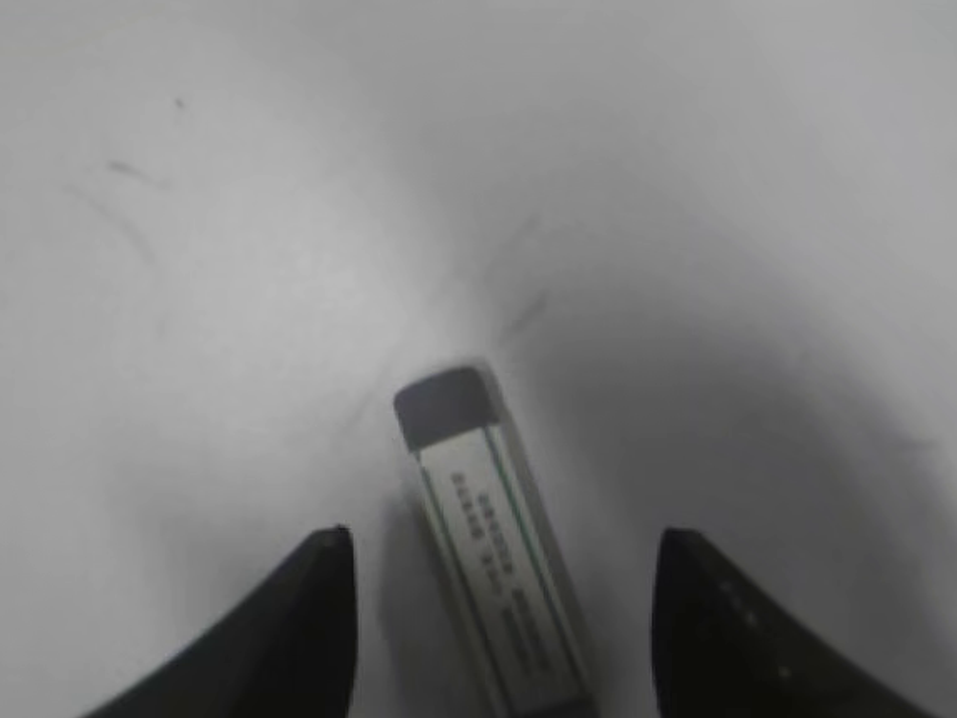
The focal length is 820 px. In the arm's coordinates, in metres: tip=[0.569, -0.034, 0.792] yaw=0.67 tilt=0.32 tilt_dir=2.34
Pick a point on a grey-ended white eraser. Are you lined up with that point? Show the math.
Grey-ended white eraser: pixel (496, 575)
Going straight down, the gripper lands at: (505, 588)
Error right in the image ≈ -0.002 m
Error up in the image ≈ 0.001 m
Image right, in the arm's axes = (cos(yaw), sin(yaw)) = (cos(0.67), sin(0.67)) = (0.784, 0.621)
Image up, in the arm's axes = (-sin(yaw), cos(yaw)) = (-0.621, 0.784)
Move = error right · image right + error up · image up = -0.002 · (0.784, 0.621) + 0.001 · (-0.621, 0.784) = (-0.002, 0.000) m
Goal = tip + move = (0.569, -0.034) + (-0.002, 0.000) = (0.567, -0.034) m
Length of the move = √((-0.002)² + 0.000²) = 0.002 m
Lined up (within 0.02 m)? 0.002 < 0.02, so yes
